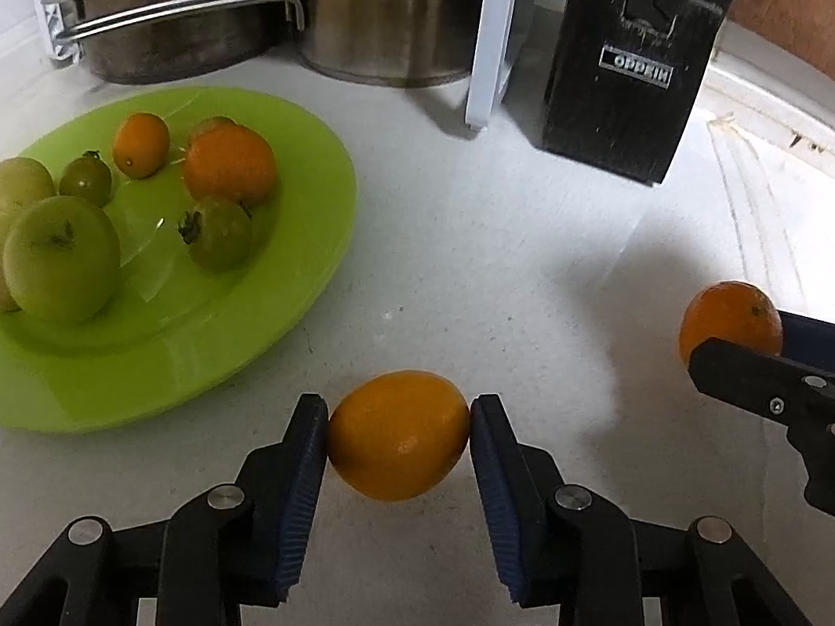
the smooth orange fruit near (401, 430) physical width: 3.6 cm
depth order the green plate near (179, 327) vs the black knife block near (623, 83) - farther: the black knife block
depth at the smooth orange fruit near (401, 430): 10.9 cm
